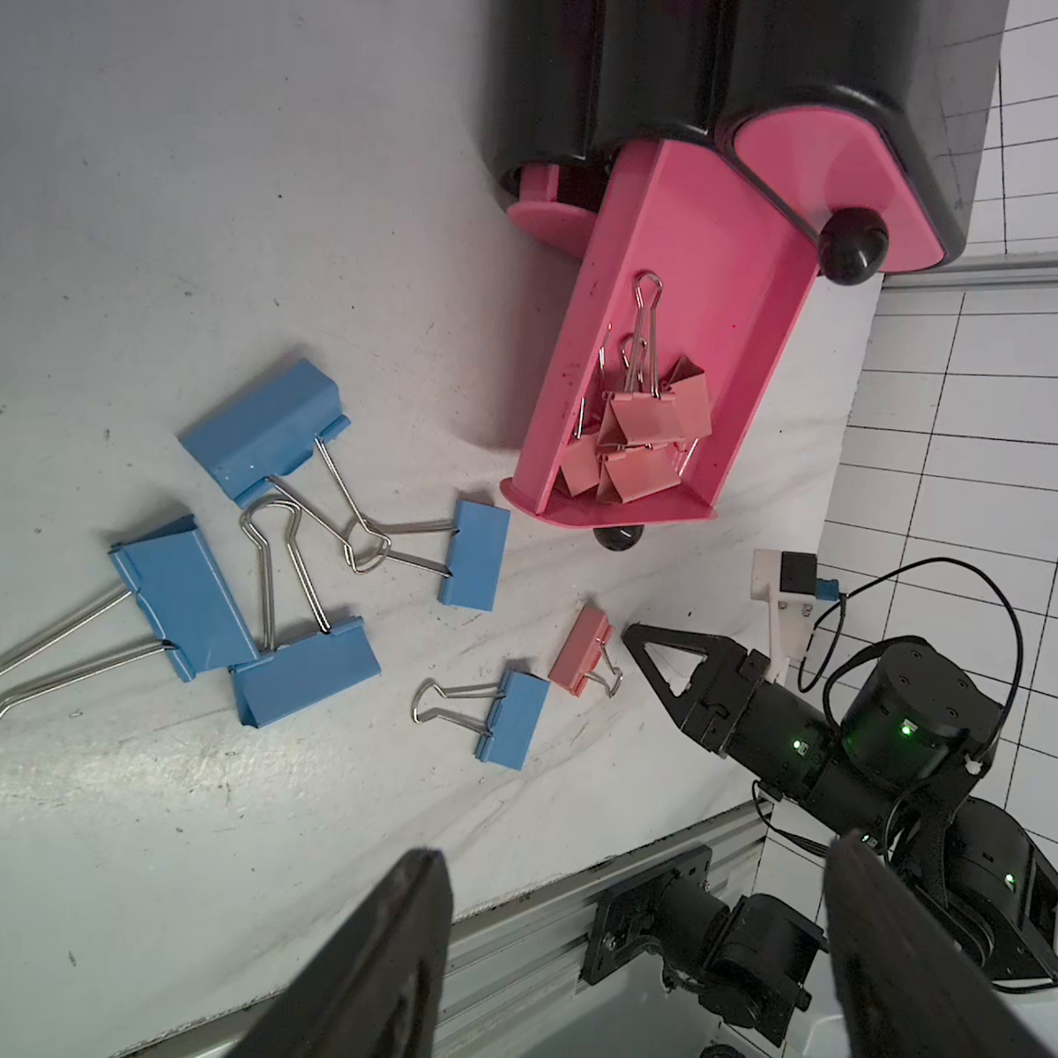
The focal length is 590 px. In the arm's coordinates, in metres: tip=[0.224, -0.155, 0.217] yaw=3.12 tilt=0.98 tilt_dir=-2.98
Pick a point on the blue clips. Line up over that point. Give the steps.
Blue clips: pixel (182, 597)
Spot straight below the gripper: (146, 587)
Error right in the picture ≈ 0.008 m
Error up in the picture ≈ -0.006 m
Picture right, in the arm's axes = (cos(yaw), sin(yaw)) = (cos(3.12), sin(3.12)) = (-1.000, 0.022)
Picture up, in the arm's axes = (-sin(yaw), cos(yaw)) = (-0.022, -1.000)
Move = error right * picture right + error up * picture up = 0.008 * (-1.000, 0.022) + (-0.006) * (-0.022, -1.000) = (-0.008, 0.006) m
Target = tip + move = (0.224, -0.155) + (-0.008, 0.006) = (0.216, -0.149) m
Length of the move = sqrt((-0.008)^2 + 0.006^2) = 0.010 m
Lined up already (within 0.02 m)? 0.010 < 0.02, so yes
